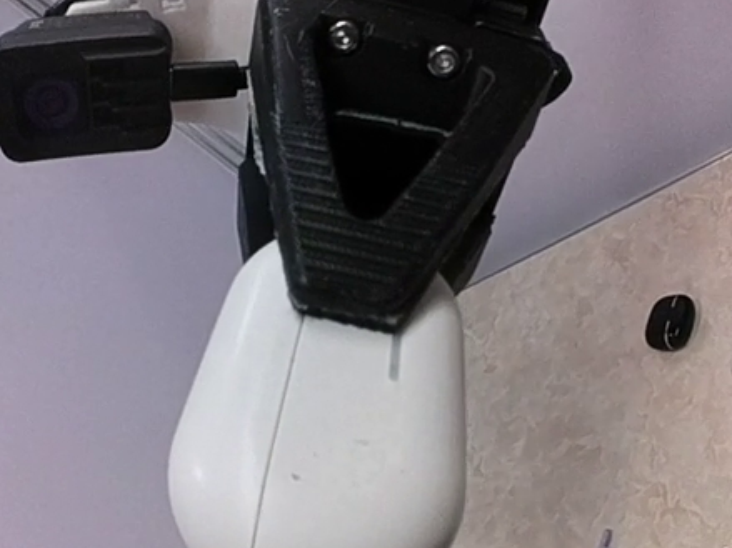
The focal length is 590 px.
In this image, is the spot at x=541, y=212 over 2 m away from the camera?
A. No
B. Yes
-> A.
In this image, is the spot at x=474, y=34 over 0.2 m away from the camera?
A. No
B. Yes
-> A.
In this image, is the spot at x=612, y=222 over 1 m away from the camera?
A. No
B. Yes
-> A.
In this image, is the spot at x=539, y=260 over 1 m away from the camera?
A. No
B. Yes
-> A.
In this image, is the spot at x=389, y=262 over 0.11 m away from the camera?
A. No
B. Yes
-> A.
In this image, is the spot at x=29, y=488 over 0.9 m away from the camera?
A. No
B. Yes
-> A.
